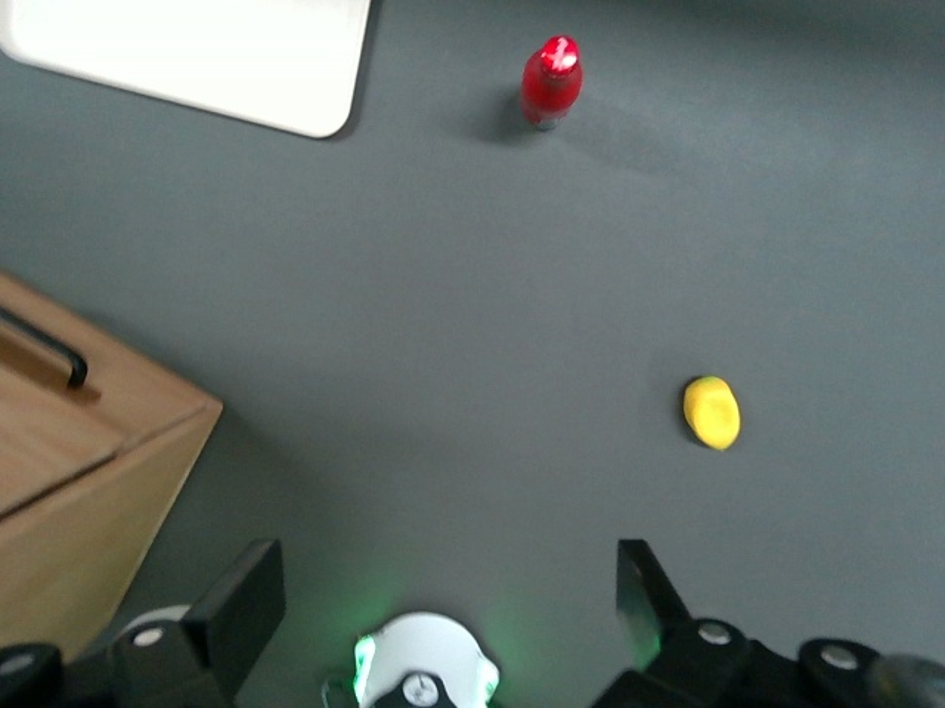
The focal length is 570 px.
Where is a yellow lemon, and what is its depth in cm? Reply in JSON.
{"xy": [710, 412], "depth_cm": 61.9}
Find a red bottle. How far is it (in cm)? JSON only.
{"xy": [550, 81], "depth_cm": 44.6}
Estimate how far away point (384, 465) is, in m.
0.697
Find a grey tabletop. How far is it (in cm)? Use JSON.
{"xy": [488, 339], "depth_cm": 65.5}
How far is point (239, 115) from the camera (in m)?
0.608
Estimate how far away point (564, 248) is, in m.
0.628
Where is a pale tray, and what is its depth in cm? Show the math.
Location: (222, 61)
Edges: (45, 69), (358, 69)
Apparent size = 358 - 45 = 313 px
Real size ≈ 33.9 cm
Depth = focal length * real size / apparent size = 570 * 33.9 / 313 = 61.7 cm
